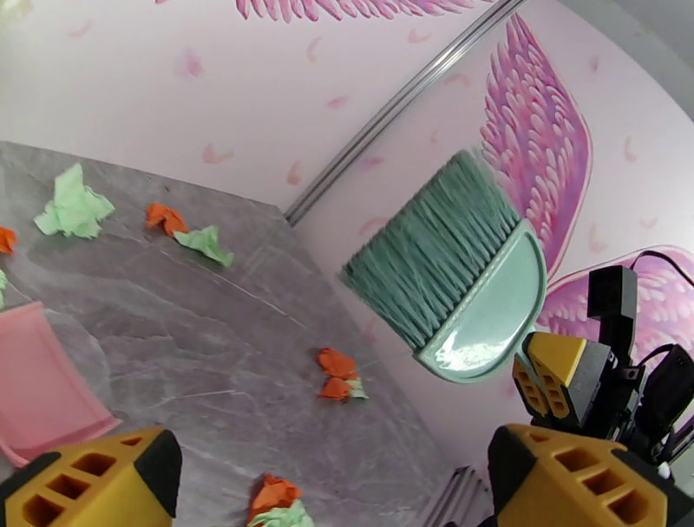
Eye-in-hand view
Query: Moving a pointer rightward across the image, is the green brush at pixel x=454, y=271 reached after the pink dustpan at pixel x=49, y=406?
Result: yes
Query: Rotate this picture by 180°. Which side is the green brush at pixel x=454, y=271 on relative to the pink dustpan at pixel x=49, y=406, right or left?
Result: left
